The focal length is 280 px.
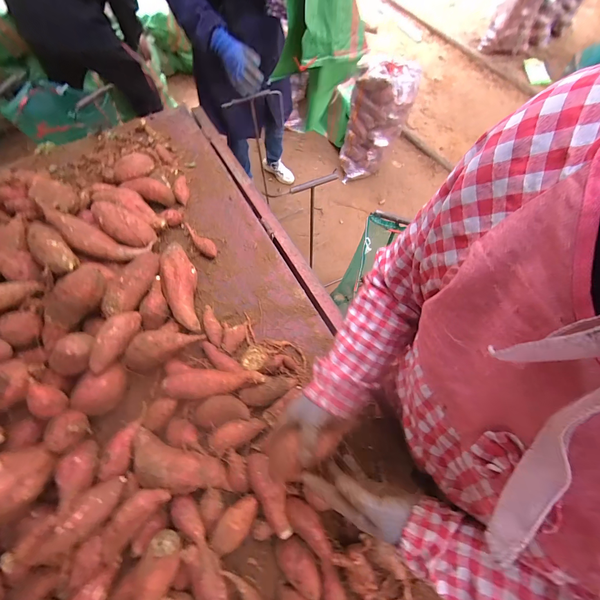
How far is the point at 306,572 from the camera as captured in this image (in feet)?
1.572

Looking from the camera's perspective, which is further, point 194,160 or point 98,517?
point 194,160

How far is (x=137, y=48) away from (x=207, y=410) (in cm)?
214.3

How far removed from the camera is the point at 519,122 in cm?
19.0

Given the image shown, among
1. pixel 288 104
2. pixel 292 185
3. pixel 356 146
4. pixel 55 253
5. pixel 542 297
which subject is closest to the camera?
pixel 542 297

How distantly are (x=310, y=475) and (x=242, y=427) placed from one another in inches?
8.20

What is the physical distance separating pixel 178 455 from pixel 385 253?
0.521 m

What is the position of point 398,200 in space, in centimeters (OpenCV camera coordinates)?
(63.8, -64.6, 184.1)

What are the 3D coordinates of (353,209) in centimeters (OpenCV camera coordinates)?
(34.2, -57.8, 182.6)

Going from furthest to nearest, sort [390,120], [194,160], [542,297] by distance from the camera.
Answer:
[390,120], [194,160], [542,297]

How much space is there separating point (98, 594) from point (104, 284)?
0.549 meters

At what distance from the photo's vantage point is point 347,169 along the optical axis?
187.1 cm

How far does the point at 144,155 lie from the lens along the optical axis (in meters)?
0.869

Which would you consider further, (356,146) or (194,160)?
(356,146)

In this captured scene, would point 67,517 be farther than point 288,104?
No

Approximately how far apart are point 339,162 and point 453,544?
201.6 centimetres

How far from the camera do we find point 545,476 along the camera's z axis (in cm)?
17.7

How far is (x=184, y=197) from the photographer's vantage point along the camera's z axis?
84.0cm

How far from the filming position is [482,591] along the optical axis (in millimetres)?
285

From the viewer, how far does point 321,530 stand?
1.635 ft

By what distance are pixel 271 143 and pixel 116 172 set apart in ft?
3.359

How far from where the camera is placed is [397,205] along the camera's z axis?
182.3 cm

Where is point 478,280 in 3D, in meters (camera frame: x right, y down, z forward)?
(0.131, -0.015, 0.208)
